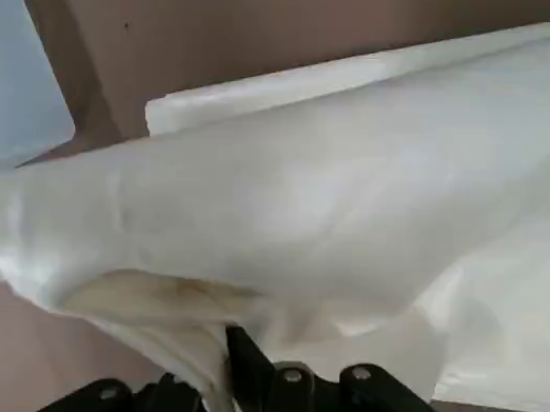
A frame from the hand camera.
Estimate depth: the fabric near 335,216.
About 197 mm
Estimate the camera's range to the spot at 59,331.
About 439 mm
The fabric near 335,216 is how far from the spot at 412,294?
About 103 mm
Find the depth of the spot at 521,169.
About 220 mm
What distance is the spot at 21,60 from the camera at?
About 315 mm
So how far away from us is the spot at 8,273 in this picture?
About 160 mm
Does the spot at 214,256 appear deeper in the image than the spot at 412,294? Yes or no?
No
